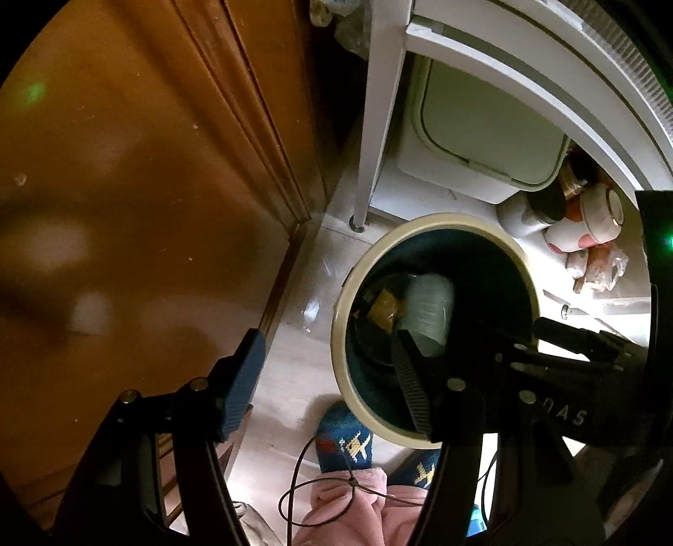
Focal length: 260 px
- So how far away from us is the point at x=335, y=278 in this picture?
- 47.6 cm.
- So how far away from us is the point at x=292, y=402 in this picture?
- 47.2 cm.
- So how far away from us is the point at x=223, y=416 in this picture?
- 6.5 cm.
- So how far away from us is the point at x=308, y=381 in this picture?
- 47.6 cm.
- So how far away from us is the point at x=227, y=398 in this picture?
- 7.2 cm.
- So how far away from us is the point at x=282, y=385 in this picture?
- 47.4 cm.
